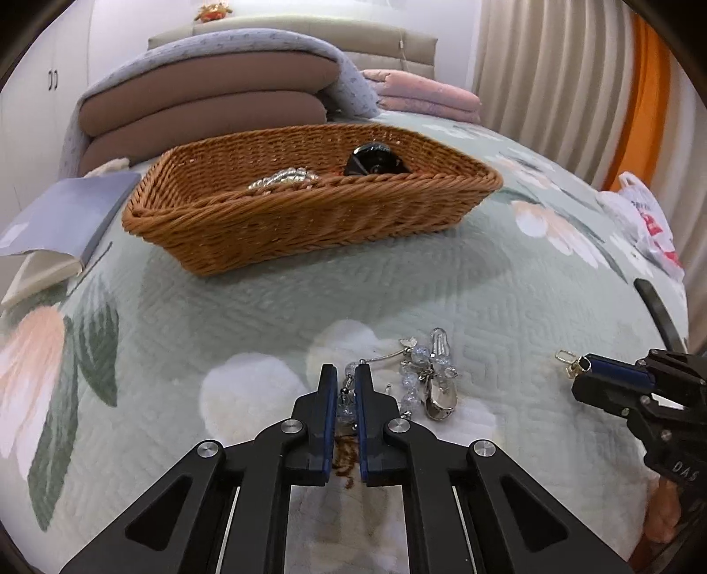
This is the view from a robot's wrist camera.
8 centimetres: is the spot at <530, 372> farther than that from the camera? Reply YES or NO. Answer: YES.
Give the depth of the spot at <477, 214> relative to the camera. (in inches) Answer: About 10.6 inches.
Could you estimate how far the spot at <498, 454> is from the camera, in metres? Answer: About 0.061 metres.
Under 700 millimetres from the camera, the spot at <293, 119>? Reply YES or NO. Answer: YES.
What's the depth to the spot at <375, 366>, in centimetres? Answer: About 13.6 centimetres.
